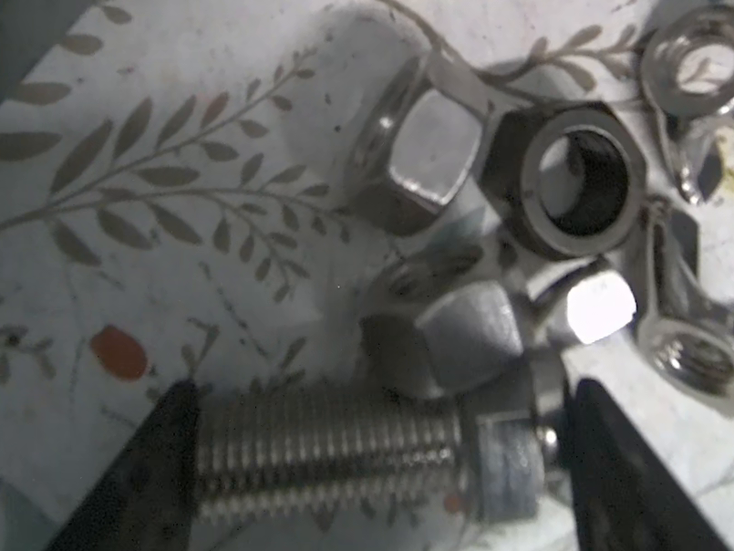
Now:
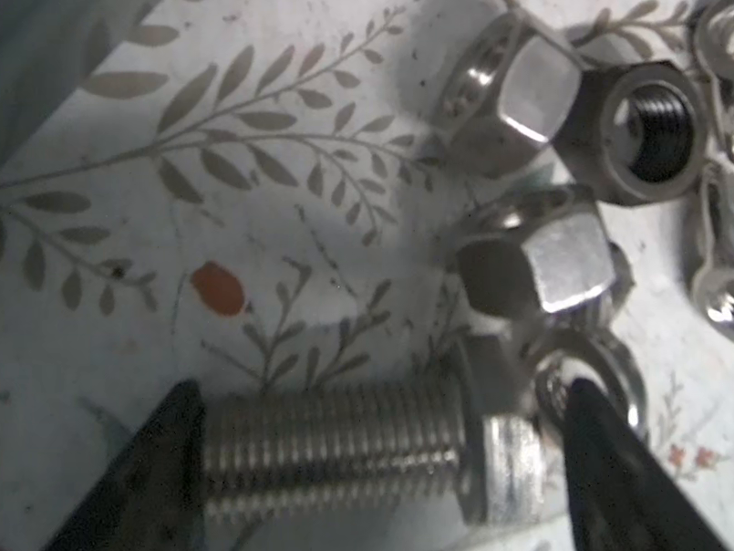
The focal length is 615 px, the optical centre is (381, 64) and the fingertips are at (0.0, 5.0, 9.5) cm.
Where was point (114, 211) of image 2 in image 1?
[7, 277]
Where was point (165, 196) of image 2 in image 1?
[60, 259]
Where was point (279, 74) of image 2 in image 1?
[180, 126]
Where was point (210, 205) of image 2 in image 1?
[108, 267]
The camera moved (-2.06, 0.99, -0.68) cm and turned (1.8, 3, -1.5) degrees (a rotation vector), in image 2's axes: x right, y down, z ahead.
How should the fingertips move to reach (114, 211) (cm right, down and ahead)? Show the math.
Same point in image 1: (7, 277)
Lens distortion: small
Without the rotation = (7, 277) rotated by (-1.8, -3, 1.5) degrees = (-49, 296)
Shift in x = -49 - 114 = -163 px
Pixels from centre = -49 - 381 = -430 px
Depth = (focal length · move right - pixels from centre · move ahead) / shift = (615 · (-2.06) - (-430) · (-0.68)) / (-163) = (-1266.9 - 292.4) / (-163) = -1559.3 / (-163) = 9.6 cm
Right of the camera ≈ -4.2 cm
Down from the camera ≈ 2.1 cm
From the fingertips = (right, down, depth) - fingertips = (-4.2, 2.1, 9.6) - (0.0, 5.0, 9.5) = (-4.2, -2.9, 0.1) cm
Would the fingertips close on that exact spot? no
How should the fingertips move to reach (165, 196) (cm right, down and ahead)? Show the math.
Same point in image 1: (60, 259)
Lens distortion: small
Without the rotation = (60, 259) rotated by (-1.8, -3, 1.5) degrees = (9, 277)
Shift in x = 9 - 165 = -156 px
Pixels from centre = 9 - 381 = -372 px
Depth = (focal length · move right - pixels from centre · move ahead) / shift = (615 · (-2.06) - (-372) · (-0.68)) / (-156) = (-1266.9 - 252.96) / (-156) = -1519.86 / (-156) = 9.7 cm
Right of the camera = (x - centre x) · depth / focal length = (165 - 381) · 9.7 / 615 = -3.4 cm
Down from the camera = (y - centre y) · depth / focal length = (196 - 64) · 9.7 / 615 = 2.1 cm
From the fingertips = (right, down, depth) - fingertips = (-3.4, 2.1, 9.7) - (0.0, 5.0, 9.5) = (-3.4, -2.9, 0.2) cm
Would the fingertips close on that exact spot? no
